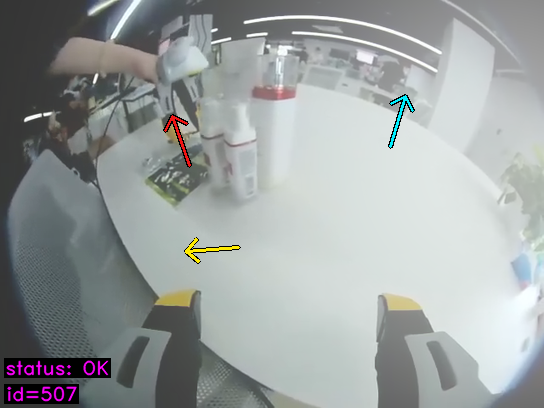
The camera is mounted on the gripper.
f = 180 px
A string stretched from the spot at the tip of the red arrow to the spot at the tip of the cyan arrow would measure 371.9 centimetres.
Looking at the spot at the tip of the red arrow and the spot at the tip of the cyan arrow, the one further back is the spot at the tip of the cyan arrow.
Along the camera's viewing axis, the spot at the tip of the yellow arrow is 16.8 centimetres out.
